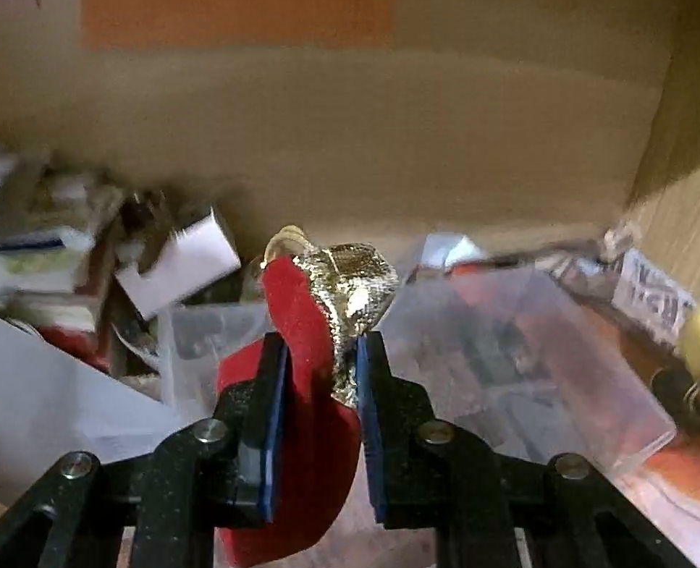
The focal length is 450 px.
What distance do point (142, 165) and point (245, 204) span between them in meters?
0.082

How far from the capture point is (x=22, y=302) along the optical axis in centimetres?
18.2

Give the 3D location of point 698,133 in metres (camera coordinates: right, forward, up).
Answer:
(0.353, 0.322, 0.136)

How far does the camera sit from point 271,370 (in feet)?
0.341

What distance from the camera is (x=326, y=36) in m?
0.253

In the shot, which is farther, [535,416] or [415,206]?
[415,206]

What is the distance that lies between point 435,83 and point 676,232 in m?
0.311

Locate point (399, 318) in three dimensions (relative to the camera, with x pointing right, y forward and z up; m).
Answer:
(0.039, 0.346, -0.027)

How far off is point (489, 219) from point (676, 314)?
243 millimetres

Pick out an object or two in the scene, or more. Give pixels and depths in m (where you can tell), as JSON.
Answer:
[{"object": "clear plastic case", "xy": [544, 383]}, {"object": "cardboard box", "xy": [399, 129], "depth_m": 0.314}]

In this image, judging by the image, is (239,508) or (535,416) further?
(535,416)

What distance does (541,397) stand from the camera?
0.991 feet

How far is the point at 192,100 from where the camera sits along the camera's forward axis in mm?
255

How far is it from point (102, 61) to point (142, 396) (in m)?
0.211

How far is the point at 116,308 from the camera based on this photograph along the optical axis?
25.1 centimetres

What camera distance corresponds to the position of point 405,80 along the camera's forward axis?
11.37 inches

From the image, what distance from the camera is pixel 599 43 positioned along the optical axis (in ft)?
0.994

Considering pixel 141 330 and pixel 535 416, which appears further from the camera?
pixel 535 416
